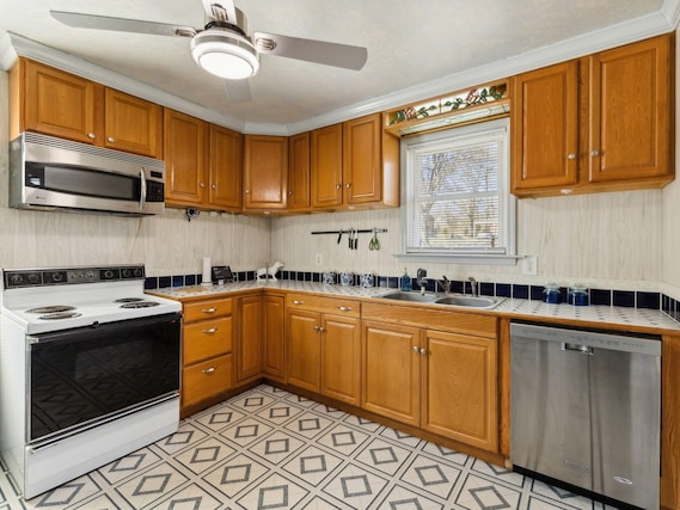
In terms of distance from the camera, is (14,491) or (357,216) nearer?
(14,491)

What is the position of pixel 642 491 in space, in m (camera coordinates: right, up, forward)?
(1.41, -1.10, 1.52)

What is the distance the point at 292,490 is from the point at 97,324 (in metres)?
1.43

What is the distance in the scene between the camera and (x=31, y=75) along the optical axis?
2126 millimetres

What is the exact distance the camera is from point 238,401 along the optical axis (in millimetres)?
2881

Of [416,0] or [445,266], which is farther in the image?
[445,266]

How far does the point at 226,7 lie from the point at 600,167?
198 centimetres

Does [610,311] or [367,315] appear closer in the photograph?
[610,311]

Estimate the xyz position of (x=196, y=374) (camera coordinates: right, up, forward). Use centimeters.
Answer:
(-107, -90, 262)

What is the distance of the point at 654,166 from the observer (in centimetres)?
168

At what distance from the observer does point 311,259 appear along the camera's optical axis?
3595mm

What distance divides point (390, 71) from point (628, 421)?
7.88 feet

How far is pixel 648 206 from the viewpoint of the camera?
194cm

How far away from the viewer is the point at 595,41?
1.83 m

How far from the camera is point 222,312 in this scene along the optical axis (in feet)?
9.20

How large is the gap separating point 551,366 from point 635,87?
5.03 feet

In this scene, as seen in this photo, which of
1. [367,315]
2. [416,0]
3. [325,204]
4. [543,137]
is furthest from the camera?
[325,204]

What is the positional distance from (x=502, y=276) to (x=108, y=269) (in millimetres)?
2900

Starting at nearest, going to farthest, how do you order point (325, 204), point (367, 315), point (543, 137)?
point (543, 137), point (367, 315), point (325, 204)

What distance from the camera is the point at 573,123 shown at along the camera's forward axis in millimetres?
1904

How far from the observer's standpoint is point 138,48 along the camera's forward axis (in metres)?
2.13

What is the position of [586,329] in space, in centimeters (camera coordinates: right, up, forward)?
(124, -37, 166)

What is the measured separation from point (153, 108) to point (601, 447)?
3.56 m
